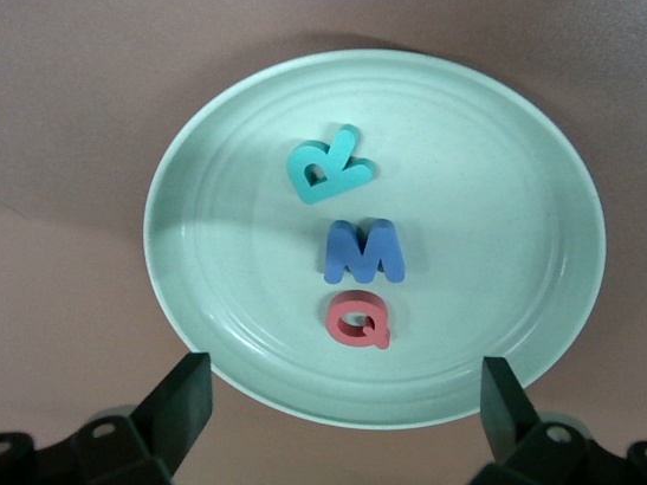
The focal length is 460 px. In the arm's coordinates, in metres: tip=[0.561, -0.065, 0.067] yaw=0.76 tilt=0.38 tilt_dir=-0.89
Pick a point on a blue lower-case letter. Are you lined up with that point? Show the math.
Blue lower-case letter: pixel (381, 253)
Spot straight below the gripper: (357, 278)
Offset right in the image ≈ 0.011 m
Offset up in the image ≈ 0.013 m
Image right, in the arm's axes = (cos(yaw), sin(yaw)) = (cos(0.76), sin(0.76)) = (0.725, 0.689)
Image up, in the arm's axes = (-sin(yaw), cos(yaw)) = (-0.689, 0.725)
Move = offset right × image right + offset up × image up = 0.011 × (0.725, 0.689) + 0.013 × (-0.689, 0.725) = (-0.001, 0.017) m
New position = tip + move = (0.561, -0.065) + (-0.001, 0.017) = (0.560, -0.048) m
Distance to move = √((-0.001)² + 0.017²) = 0.017 m
Lined up (within 0.02 m)? 0.017 < 0.02, so yes
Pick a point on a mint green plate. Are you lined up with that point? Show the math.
Mint green plate: pixel (486, 194)
Spot straight below the gripper: (357, 278)
Offset right in the image ≈ 0.058 m
Offset up in the image ≈ 0.040 m
Image right, in the arm's axes = (cos(yaw), sin(yaw)) = (cos(0.76), sin(0.76)) = (0.725, 0.689)
Image up, in the arm's axes = (-sin(yaw), cos(yaw)) = (-0.689, 0.725)
Move = offset right × image right + offset up × image up = 0.058 × (0.725, 0.689) + 0.040 × (-0.689, 0.725) = (0.014, 0.069) m
New position = tip + move = (0.561, -0.065) + (0.014, 0.069) = (0.575, 0.004) m
Distance to move = √(0.014² + 0.069²) = 0.070 m
Lined up (within 0.02 m)? 0.070 ≥ 0.02, so no
